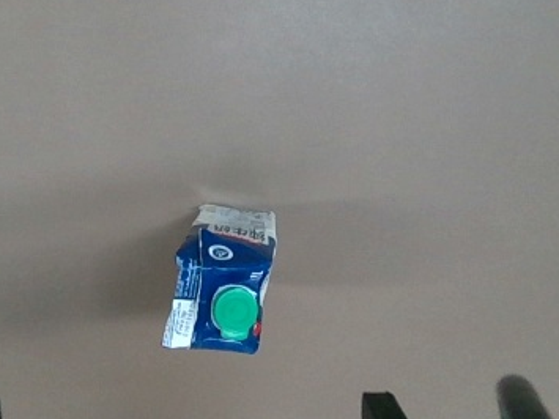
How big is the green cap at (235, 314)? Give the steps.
Actual span ≈ 3.6 cm
Edges: (235, 285), (235, 339)
Apparent span = 339 - 285 = 54 px
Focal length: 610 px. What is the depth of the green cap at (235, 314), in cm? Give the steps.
Depth = focal length · actual span / apparent span = 610 · 3.6 / 54 = 40.7 cm
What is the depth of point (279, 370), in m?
0.64
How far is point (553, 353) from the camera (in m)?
0.63
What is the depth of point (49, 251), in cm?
63.2
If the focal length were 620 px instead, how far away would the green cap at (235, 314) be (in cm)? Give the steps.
Depth = focal length · actual span / apparent span = 620 · 3.6 / 54 = 41.3 cm
